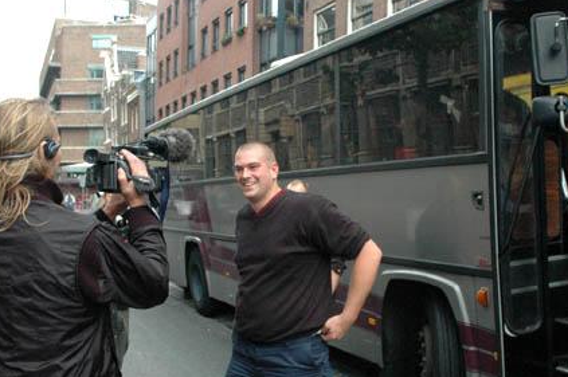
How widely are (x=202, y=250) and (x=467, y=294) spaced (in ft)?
21.7

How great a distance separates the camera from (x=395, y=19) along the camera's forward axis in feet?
20.0

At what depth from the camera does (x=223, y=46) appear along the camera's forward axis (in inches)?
1574

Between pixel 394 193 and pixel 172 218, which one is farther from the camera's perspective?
pixel 172 218

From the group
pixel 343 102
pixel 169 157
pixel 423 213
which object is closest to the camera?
pixel 169 157

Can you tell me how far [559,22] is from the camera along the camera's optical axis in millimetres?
3984

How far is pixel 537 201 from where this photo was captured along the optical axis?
472cm

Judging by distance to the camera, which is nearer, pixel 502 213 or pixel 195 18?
pixel 502 213

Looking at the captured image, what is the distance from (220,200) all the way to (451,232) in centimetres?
555

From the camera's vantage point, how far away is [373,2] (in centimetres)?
2476

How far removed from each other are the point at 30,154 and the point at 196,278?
9705 mm

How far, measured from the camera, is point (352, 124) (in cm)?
678

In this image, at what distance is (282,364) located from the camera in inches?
131

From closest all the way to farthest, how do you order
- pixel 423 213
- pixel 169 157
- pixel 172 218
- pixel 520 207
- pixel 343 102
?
pixel 169 157, pixel 520 207, pixel 423 213, pixel 343 102, pixel 172 218

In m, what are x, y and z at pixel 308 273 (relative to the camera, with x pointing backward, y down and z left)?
(-3.46, 0.38, -0.11)

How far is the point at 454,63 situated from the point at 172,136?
2807mm

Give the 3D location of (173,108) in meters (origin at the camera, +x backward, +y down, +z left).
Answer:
(-50.62, -5.15, 7.05)

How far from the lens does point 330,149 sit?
720 cm

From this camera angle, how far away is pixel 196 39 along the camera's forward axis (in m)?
46.1

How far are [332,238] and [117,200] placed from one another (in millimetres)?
999

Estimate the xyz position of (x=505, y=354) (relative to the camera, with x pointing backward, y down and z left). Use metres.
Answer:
(-4.69, 1.04, -1.38)

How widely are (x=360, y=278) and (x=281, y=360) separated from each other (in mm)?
514

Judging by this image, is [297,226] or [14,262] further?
[297,226]
